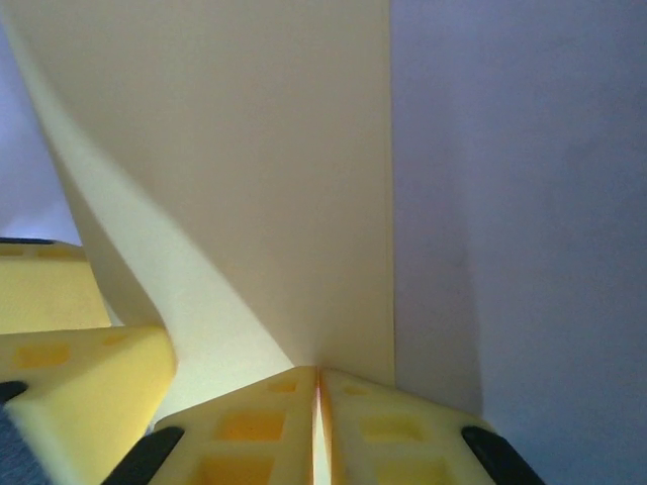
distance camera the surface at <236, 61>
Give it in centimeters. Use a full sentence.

The z-distance from the camera to the surface at <236, 61> is 7.3 centimeters.

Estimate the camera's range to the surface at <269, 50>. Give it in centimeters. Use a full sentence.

Seen from the camera, the surface at <269, 50> lies at a depth of 6.7 centimeters.

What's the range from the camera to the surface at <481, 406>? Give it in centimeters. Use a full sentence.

The surface at <481, 406> sits 6.6 centimeters from the camera.

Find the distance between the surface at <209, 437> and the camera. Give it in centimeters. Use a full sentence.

The camera is separated from the surface at <209, 437> by 6.1 centimeters.

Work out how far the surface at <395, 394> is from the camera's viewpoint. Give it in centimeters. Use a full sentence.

The distance between the lens and the surface at <395, 394> is 7.5 centimeters.

